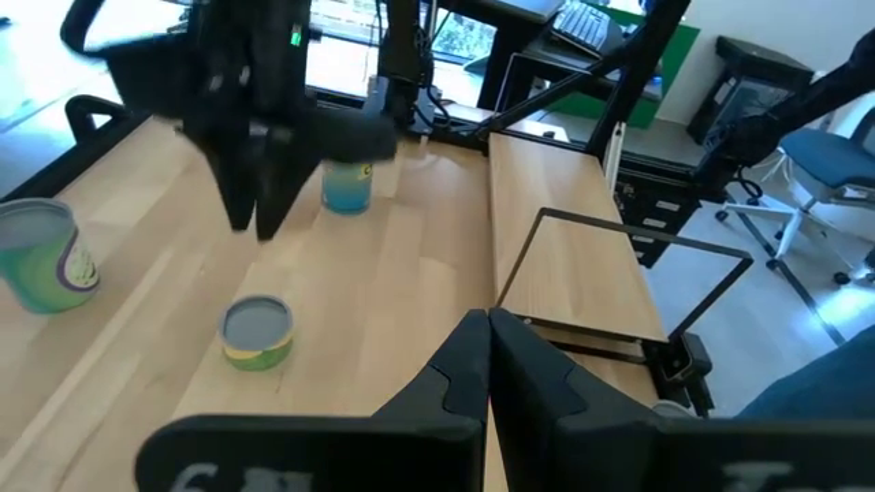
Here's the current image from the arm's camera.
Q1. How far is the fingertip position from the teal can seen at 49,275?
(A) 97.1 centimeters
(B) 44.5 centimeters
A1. B

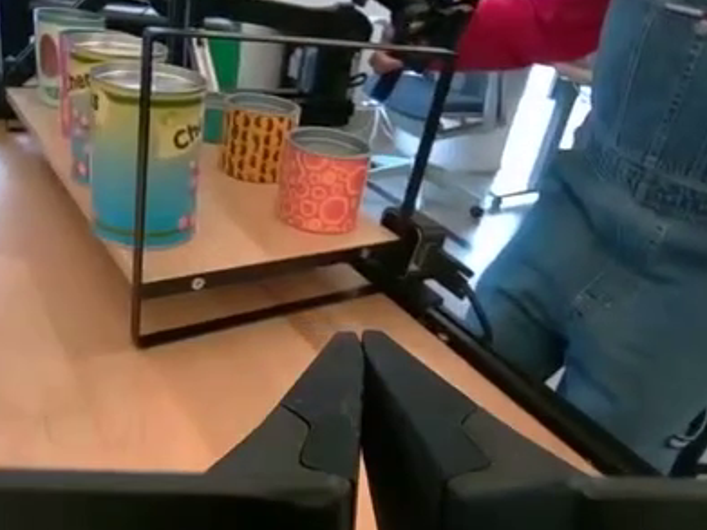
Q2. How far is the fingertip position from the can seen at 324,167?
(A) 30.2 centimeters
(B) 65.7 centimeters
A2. A

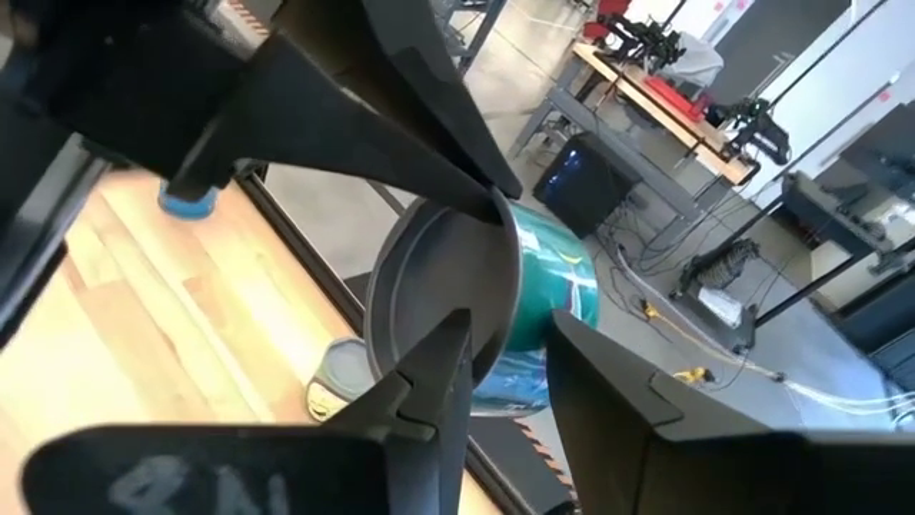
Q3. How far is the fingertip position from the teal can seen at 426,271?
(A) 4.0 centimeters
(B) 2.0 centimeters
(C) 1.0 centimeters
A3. A

